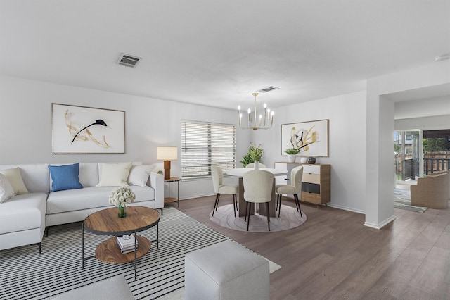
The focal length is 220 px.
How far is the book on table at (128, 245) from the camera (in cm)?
232.0
